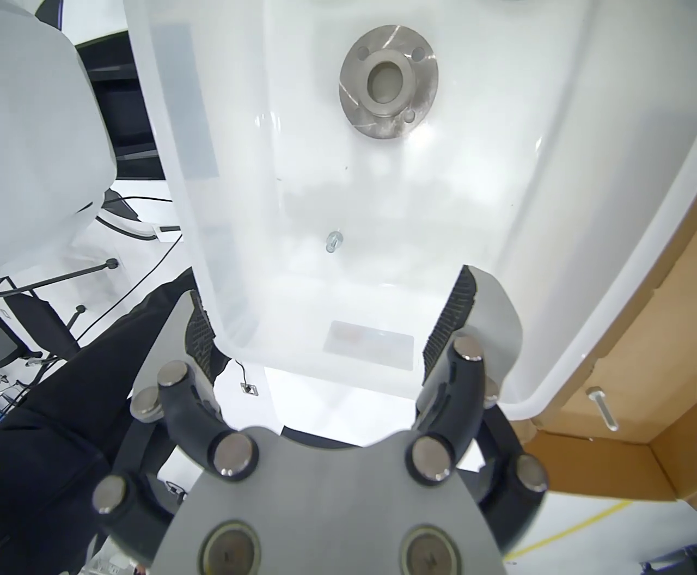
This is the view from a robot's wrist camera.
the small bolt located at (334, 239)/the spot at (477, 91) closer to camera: spot at (477, 91)
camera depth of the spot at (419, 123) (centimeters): 16.1
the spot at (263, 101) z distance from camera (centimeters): 17.4
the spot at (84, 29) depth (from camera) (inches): 19.2
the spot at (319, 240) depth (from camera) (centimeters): 22.3
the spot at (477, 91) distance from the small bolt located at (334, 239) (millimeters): 134
